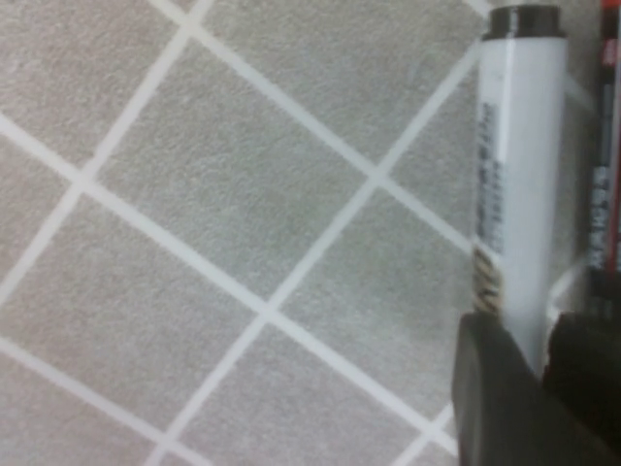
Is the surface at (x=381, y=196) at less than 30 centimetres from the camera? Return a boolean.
True
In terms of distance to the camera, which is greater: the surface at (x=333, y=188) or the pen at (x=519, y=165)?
The surface at (x=333, y=188)
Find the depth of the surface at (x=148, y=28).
12.2 centimetres
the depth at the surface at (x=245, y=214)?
13.0 centimetres
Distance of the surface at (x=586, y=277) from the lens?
13.3 centimetres
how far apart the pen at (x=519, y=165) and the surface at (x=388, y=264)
4.0 centimetres
